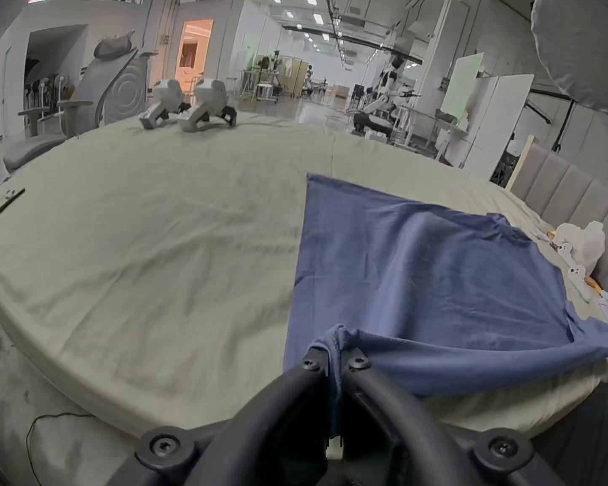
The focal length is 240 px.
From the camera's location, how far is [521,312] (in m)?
0.260

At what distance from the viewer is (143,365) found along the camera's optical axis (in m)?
0.147

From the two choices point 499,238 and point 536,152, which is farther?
point 536,152

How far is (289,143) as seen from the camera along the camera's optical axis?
0.671 m

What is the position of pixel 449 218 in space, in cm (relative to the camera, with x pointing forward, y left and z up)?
(45.8, -31.9, 5.6)

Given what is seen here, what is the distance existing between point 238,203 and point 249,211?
2.6cm

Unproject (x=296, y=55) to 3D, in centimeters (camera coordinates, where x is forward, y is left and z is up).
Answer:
(554.5, 40.3, 541.5)

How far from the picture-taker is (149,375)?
5.62 inches

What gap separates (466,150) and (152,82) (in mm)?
7717

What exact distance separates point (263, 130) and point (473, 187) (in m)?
0.855

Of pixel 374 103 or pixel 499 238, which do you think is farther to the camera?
pixel 374 103

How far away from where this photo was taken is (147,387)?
135 millimetres

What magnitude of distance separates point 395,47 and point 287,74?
322.0 centimetres

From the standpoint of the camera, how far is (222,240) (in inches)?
11.00

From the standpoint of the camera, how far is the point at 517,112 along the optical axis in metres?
1.696

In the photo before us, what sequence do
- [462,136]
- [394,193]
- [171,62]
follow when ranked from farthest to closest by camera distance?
[171,62] → [462,136] → [394,193]

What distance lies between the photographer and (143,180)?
0.369 metres

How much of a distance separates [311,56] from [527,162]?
6889mm

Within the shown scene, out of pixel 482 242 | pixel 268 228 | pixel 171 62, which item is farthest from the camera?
pixel 171 62

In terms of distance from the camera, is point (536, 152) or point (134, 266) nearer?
point (134, 266)

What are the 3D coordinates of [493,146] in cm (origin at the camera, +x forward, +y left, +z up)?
(220.5, -234.2, 124.8)

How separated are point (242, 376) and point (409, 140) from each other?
4736 millimetres

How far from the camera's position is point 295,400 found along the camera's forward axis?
67mm
